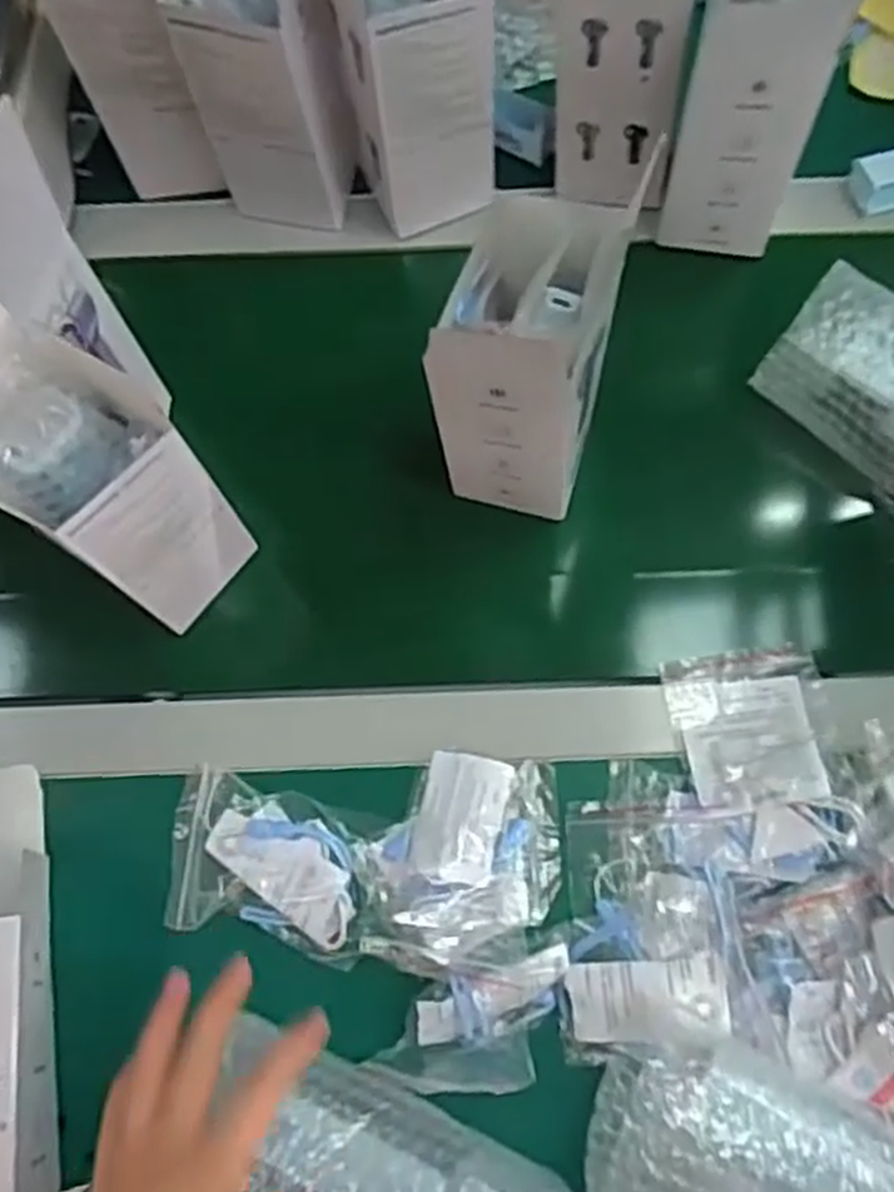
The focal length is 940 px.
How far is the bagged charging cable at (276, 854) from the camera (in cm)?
51.3
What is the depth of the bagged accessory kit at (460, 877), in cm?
50.6
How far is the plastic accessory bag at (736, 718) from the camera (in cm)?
53.0
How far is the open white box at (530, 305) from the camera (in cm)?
49.7
